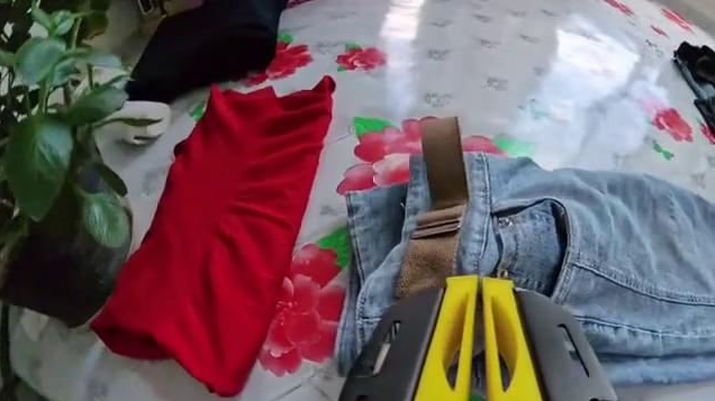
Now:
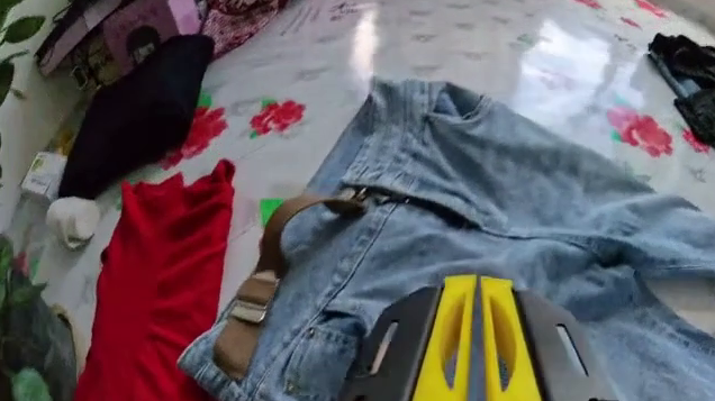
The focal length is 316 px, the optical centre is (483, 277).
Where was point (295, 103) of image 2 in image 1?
[377, 51]
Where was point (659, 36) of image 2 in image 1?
[685, 45]
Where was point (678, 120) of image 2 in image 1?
[697, 116]
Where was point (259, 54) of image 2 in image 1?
[334, 9]
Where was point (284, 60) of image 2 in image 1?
[361, 17]
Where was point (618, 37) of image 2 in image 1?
[648, 42]
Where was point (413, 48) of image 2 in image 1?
[474, 26]
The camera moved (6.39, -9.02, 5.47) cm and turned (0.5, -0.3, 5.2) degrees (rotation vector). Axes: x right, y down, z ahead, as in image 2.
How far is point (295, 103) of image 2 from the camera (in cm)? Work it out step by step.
Same point in image 1: (377, 51)
Lens distortion: too large to triangulate
Depth ≈ 34.2 cm
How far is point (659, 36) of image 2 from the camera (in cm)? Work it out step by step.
Same point in image 1: (685, 45)
Lens distortion: too large to triangulate
Depth ≈ 56.9 cm
